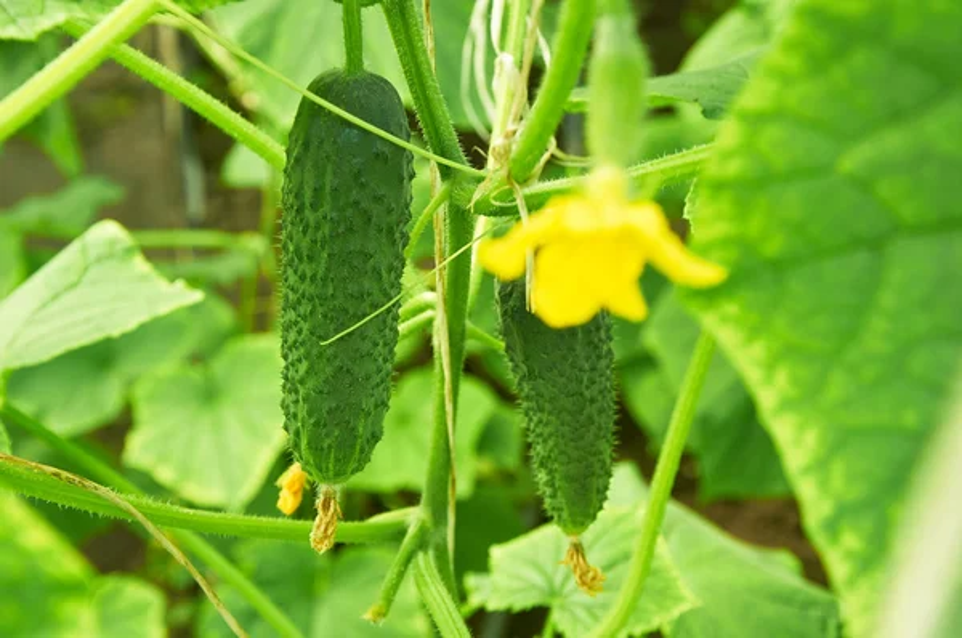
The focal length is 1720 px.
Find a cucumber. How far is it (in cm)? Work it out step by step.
Location: (342, 271)
Opposite edges: (329, 505), (355, 72)
Apparent size = sqrt((355 - 329)**2 + (505 - 72)**2) = 434 px
Actual size ~ 11.4 cm
Depth = focal length * actual size / apparent size = 1720 * 11.4 / 434 = 45.2 cm
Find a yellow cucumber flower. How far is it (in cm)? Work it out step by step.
Location: (594, 254)
Opposite edges: (478, 257), (719, 266)
Apparent size = sqrt((719 - 478)**2 + (266 - 257)**2) = 241 px
Actual size ~ 4.5 cm
Depth = focal length * actual size / apparent size = 1720 * 4.5 / 241 = 32.1 cm
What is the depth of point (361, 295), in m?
0.449
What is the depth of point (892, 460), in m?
0.322
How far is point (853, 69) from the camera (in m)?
0.324
